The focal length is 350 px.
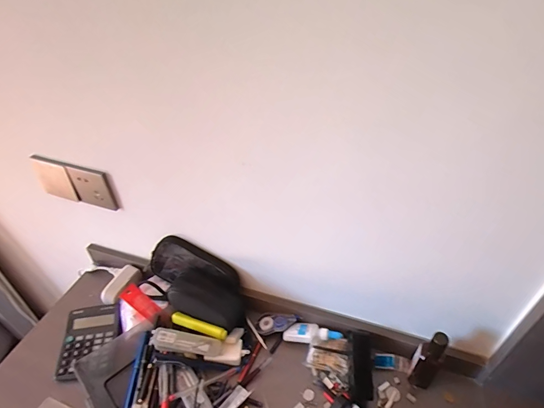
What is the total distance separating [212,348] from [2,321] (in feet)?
3.089

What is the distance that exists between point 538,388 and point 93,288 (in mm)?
858

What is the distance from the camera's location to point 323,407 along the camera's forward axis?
1.921ft

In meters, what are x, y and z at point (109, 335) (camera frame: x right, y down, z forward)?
(-0.315, 0.255, 0.675)

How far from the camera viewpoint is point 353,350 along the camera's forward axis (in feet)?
1.996

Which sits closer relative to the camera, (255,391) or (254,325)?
(255,391)

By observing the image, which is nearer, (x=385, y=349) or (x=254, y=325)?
(x=385, y=349)

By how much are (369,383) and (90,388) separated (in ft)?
1.582

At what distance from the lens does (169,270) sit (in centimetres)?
71.1

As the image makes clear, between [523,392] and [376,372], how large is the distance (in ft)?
0.744

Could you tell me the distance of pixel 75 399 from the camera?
2.148 ft

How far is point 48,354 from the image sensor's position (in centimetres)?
67.8

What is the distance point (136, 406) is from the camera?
1.886 feet

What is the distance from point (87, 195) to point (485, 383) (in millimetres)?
789

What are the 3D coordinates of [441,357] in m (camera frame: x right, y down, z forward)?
(0.268, 0.243, 0.551)

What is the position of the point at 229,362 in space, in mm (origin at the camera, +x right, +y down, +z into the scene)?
(-76, 286, 625)

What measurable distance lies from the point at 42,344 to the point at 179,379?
0.302 meters

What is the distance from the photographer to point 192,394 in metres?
0.581

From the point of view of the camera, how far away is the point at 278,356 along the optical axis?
65.1cm

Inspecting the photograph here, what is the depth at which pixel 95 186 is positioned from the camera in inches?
25.74
